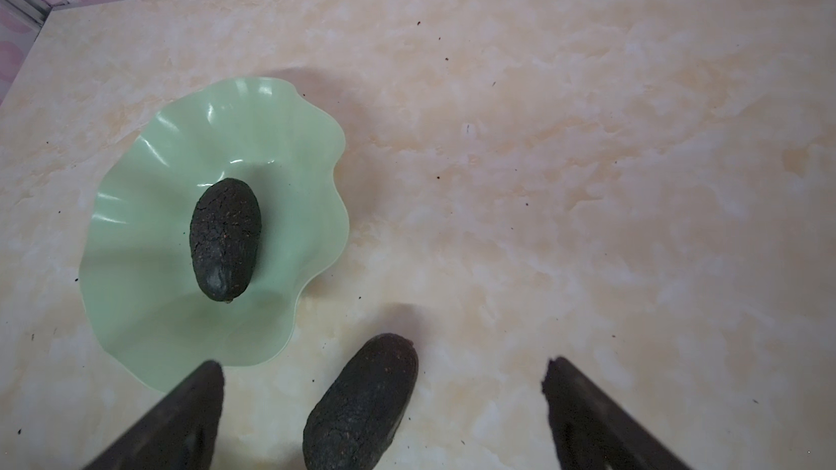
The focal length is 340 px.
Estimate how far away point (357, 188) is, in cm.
30.3
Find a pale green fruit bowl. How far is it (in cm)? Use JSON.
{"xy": [244, 130], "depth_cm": 31.4}
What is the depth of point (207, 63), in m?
0.407
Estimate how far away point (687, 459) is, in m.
0.197
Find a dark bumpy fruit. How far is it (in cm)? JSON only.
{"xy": [359, 412], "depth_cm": 20.3}
